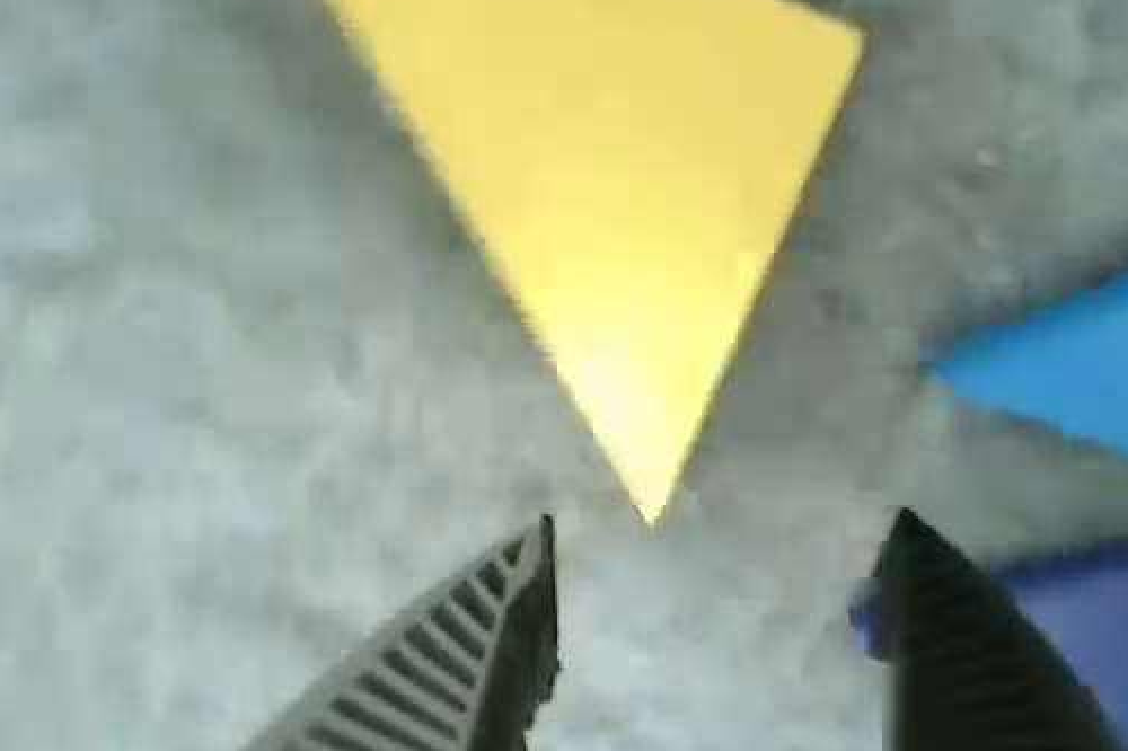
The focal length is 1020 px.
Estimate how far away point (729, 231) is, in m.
0.109
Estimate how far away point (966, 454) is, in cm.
15.1
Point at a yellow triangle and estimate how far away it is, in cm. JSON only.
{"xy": [617, 107], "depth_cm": 10.5}
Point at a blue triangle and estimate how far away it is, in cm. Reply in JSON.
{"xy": [1108, 366], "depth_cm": 13.4}
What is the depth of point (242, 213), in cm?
12.8
